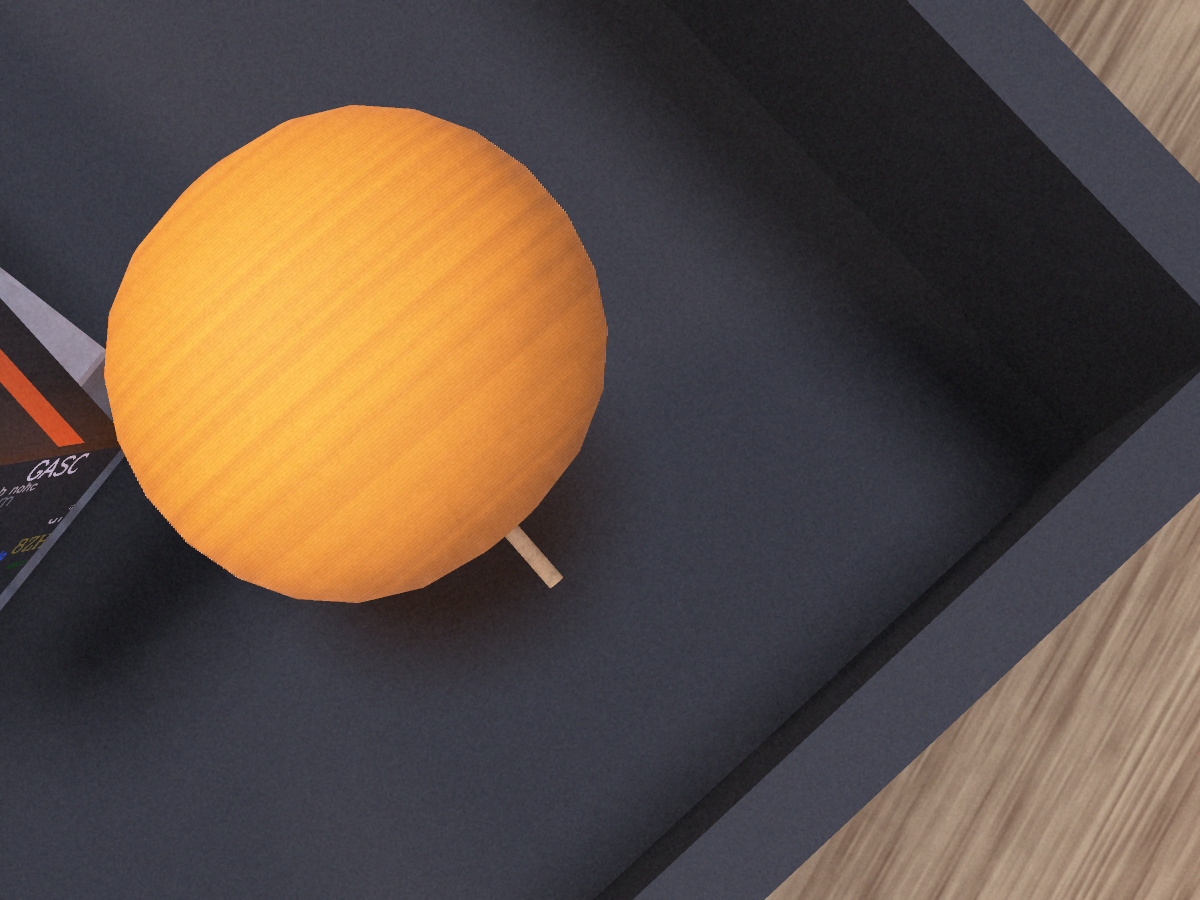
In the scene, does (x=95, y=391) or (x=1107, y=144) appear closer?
(x=1107, y=144)

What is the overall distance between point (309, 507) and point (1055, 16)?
0.209 metres

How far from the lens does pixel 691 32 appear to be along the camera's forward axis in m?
0.495

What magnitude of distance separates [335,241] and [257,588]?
0.146m

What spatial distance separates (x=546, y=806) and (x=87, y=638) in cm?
8.8

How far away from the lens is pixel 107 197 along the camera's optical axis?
0.491m

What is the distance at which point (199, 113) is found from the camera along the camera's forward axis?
493 mm

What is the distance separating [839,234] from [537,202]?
0.433 feet

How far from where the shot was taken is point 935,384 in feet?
1.597

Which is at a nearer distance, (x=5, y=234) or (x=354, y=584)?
(x=354, y=584)

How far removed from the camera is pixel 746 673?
1.577ft

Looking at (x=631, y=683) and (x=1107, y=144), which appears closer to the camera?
(x=1107, y=144)

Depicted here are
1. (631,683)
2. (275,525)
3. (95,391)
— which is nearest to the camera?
(275,525)

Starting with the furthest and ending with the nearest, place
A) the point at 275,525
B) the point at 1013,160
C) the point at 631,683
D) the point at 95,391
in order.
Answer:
the point at 631,683
the point at 95,391
the point at 1013,160
the point at 275,525

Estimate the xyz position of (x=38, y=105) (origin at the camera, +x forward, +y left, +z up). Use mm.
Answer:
(493, 103, 63)

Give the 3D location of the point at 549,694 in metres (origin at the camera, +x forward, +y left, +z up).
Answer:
(0.480, 0.009, -0.044)

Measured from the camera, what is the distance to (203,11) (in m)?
0.495

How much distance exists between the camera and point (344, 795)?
0.478 m

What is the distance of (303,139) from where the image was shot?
14.27 inches

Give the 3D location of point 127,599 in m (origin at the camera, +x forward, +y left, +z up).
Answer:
(0.482, 0.085, -0.027)

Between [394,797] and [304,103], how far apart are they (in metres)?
0.128

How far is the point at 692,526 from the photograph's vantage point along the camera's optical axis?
0.484 metres

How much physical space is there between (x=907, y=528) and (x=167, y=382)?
0.566 feet
